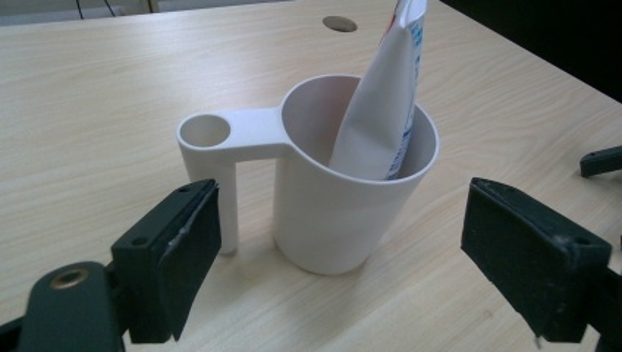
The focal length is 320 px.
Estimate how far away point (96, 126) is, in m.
0.250
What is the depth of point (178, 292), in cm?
7.1
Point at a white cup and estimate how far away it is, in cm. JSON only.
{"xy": [335, 209], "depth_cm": 14.3}
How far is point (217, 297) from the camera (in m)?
0.182
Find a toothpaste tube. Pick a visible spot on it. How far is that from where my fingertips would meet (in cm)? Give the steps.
Where the fingertips would meet: at (338, 197), depth ≈ 11.4 cm
Toothpaste tube: at (376, 123), depth ≈ 13.3 cm
Ahead = object depth - fingertip depth = 13.3 - 11.4 = 1.9 cm
Right of the fingertips ≈ 1.7 cm
Down from the fingertips ≈ -2.9 cm
Distance = sqrt(ahead^2 + right^2 + down^2) = sqrt(1.9^2 + 1.7^2 + (-2.9)^2) = 3.9 cm
